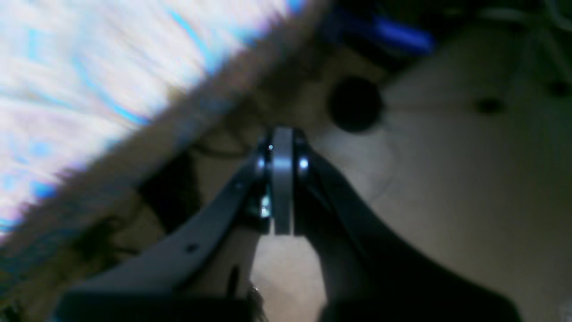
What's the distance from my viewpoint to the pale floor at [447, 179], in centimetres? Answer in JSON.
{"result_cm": 44.3}
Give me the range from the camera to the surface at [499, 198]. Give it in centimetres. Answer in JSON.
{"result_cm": 44.8}
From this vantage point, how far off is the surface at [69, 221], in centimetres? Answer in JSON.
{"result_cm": 24.6}
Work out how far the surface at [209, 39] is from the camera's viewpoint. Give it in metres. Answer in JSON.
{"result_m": 0.201}
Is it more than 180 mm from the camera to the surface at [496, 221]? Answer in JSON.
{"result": true}
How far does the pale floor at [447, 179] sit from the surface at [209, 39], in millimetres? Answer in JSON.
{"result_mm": 450}
